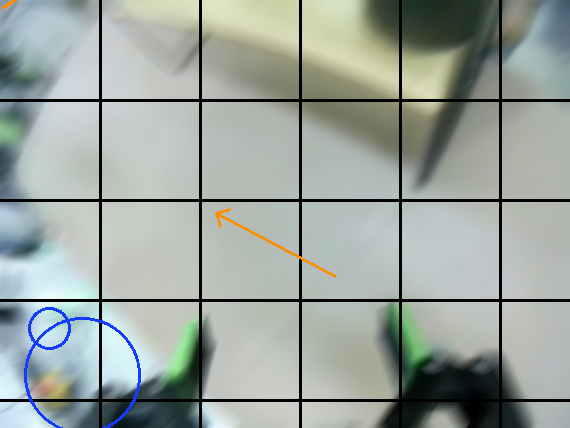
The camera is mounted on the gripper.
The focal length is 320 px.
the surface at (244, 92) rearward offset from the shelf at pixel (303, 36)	0.204 m
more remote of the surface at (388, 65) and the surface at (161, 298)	The surface at (161, 298)
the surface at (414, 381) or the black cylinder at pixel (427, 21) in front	The surface at (414, 381)
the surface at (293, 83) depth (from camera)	0.405 m
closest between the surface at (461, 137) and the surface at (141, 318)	The surface at (461, 137)
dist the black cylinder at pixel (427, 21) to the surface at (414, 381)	0.235 m
